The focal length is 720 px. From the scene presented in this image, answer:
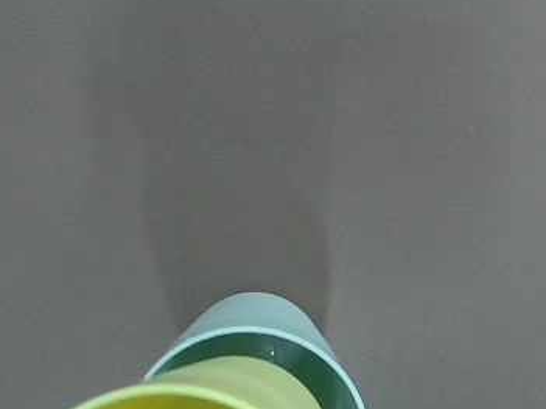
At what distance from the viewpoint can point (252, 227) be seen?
30.6cm

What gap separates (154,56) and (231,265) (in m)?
0.09

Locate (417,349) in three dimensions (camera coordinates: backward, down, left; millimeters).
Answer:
(-312, 62, -62)

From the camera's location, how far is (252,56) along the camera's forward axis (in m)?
0.30

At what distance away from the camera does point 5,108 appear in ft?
0.99

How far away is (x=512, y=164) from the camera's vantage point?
0.30 m

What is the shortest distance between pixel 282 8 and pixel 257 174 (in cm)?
7.0

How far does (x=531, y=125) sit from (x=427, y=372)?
0.12 m

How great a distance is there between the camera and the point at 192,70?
0.30 metres

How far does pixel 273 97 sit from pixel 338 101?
2.8 cm

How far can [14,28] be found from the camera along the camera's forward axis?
296mm

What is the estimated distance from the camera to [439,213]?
30.5 cm

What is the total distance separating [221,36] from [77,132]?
7.3 centimetres

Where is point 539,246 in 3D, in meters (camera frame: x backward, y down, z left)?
(-0.306, 0.018, -0.114)

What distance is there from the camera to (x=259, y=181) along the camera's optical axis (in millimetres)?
304

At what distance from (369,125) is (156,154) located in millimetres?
91

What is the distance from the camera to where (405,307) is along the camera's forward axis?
0.31 meters

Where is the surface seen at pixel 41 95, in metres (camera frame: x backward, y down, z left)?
(-0.300, -0.046, 0.097)
